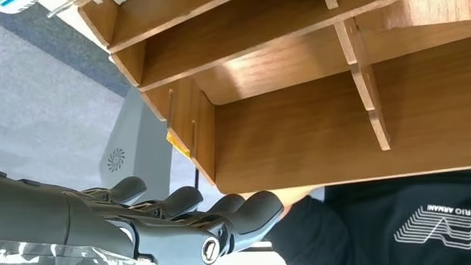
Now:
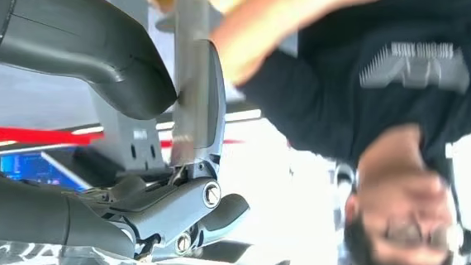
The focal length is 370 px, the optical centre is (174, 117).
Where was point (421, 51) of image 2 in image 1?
[460, 211]
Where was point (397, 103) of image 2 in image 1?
out of view
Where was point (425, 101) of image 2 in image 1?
out of view
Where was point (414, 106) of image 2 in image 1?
out of view
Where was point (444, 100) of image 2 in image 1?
out of view
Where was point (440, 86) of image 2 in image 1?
out of view
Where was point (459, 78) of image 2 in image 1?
out of view
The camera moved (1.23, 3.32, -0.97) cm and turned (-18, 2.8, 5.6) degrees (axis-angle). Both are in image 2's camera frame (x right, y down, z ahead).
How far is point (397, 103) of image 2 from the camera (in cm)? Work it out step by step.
Match in image 1: out of view, so can't triangulate
Depth by eye ≈ 74.7 cm
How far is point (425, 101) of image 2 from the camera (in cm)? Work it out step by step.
Match in image 1: out of view, so can't triangulate
Depth by eye ≈ 74.1 cm
